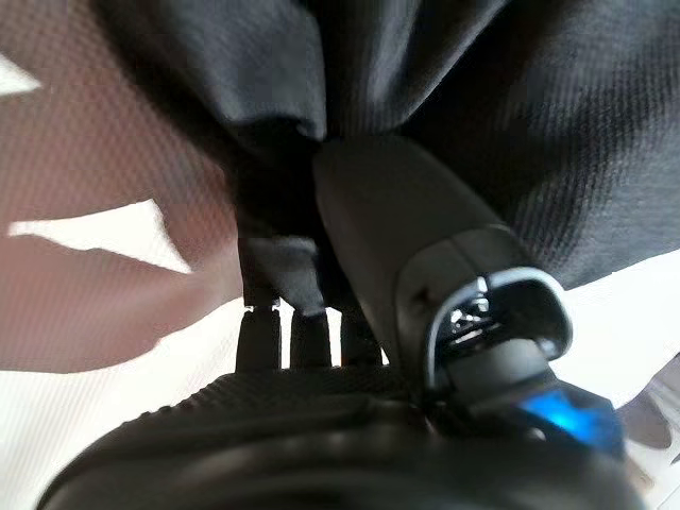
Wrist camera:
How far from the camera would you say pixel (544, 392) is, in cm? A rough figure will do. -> 5 centimetres.
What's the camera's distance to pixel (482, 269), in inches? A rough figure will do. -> 2 inches.
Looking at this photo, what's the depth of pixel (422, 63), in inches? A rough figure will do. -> 3 inches.
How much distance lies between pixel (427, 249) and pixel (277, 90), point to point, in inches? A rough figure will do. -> 2 inches.
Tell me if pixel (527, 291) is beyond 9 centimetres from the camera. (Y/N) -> N.
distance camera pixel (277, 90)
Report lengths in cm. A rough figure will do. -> 7 centimetres.
